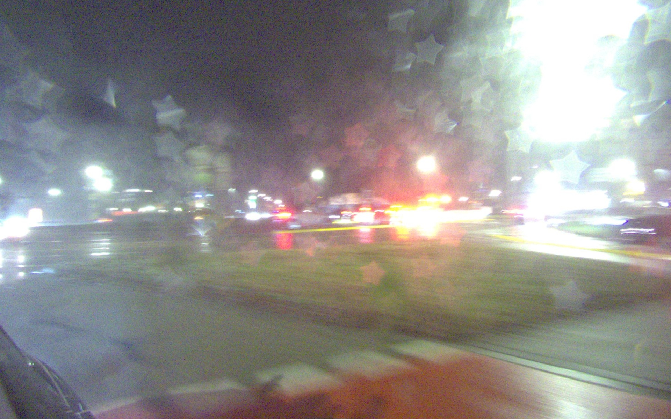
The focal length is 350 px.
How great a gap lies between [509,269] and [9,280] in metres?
10.8

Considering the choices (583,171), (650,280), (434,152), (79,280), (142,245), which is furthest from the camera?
(583,171)

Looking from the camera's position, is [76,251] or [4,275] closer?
[4,275]

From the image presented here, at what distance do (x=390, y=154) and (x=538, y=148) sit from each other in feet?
17.2

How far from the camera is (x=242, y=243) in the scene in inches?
589

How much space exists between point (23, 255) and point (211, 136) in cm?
946

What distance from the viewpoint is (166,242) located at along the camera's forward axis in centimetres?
1575

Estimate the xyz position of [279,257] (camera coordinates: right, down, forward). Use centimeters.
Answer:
(-134, 126, 924)

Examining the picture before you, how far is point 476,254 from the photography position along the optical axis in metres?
8.68

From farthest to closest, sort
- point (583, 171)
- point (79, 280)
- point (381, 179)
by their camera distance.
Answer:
1. point (381, 179)
2. point (583, 171)
3. point (79, 280)

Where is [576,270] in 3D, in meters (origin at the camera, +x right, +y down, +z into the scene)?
(4.50, 1.11, 6.37)

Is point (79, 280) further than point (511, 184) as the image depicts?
No

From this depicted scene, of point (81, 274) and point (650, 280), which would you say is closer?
point (650, 280)

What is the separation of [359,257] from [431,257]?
173 cm

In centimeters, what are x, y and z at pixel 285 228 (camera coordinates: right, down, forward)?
(-267, 119, 2084)

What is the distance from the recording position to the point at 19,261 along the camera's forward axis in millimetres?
10943

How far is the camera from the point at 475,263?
7.59 m

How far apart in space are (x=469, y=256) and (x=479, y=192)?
38227 millimetres

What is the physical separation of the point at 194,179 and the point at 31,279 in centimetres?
419

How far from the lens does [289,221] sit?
2275cm

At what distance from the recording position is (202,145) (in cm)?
886

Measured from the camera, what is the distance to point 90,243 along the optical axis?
1681cm

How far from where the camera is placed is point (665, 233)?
33.2 ft
